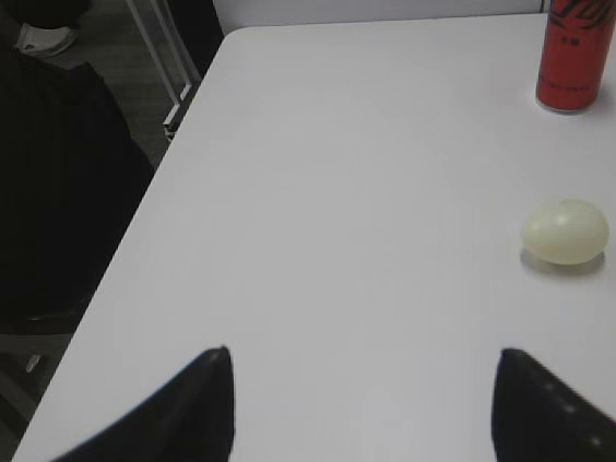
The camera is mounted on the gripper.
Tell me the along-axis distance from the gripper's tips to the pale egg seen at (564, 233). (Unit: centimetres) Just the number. 22.9
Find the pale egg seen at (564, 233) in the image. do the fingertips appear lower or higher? lower
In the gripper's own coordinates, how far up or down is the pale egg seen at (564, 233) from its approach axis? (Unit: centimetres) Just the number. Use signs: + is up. -4.2
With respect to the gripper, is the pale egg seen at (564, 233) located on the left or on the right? right
